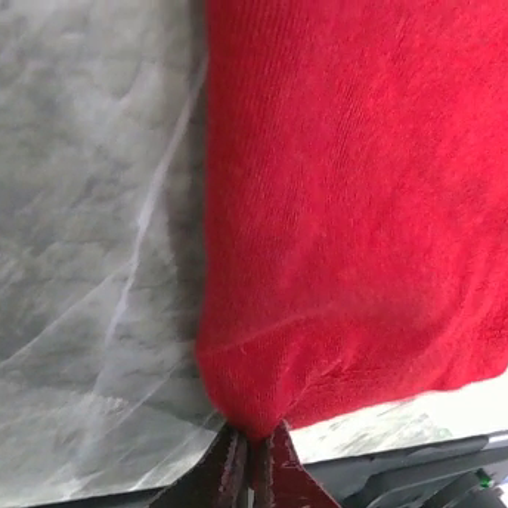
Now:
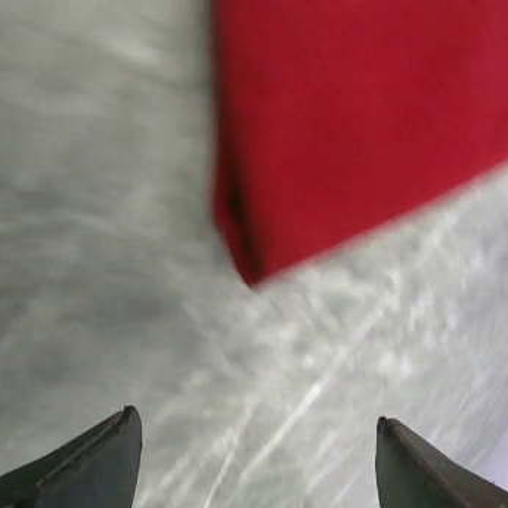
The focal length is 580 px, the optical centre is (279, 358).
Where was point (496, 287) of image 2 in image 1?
out of view
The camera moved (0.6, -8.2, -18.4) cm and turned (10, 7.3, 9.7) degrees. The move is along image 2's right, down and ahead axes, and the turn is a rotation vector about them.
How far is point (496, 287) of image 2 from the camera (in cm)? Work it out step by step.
In image 1: out of view, so can't triangulate
Depth by eye ≈ 39.0 cm
